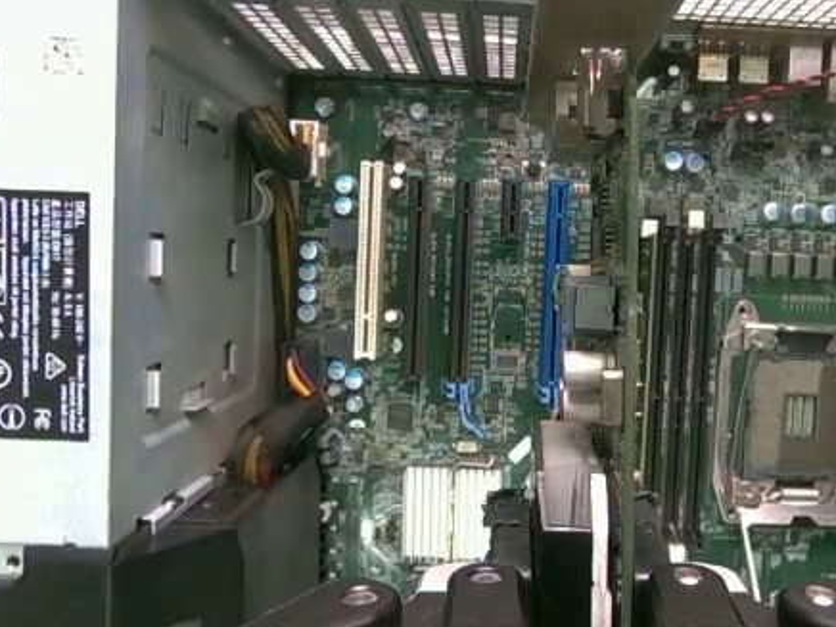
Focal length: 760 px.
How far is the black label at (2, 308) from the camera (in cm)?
19.6
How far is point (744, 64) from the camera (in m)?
0.32
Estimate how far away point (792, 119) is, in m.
0.34
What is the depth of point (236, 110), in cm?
27.5
